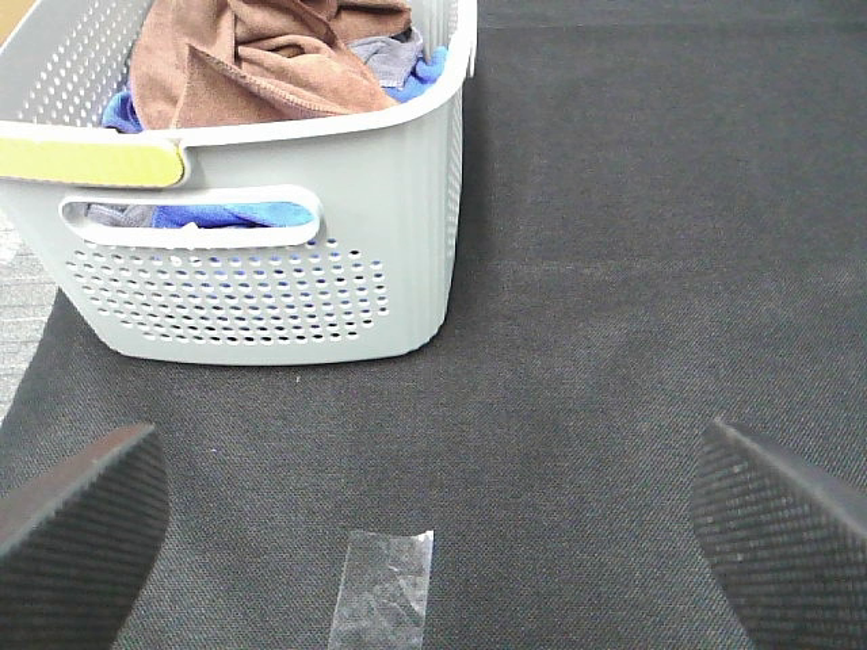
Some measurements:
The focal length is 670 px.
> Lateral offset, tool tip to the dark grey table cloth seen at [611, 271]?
13.0 centimeters to the right
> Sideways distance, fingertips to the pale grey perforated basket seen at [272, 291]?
8.0 centimeters to the left
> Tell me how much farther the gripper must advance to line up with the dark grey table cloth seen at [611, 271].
~33.8 centimeters
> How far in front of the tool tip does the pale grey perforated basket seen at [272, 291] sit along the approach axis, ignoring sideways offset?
~23.2 centimeters
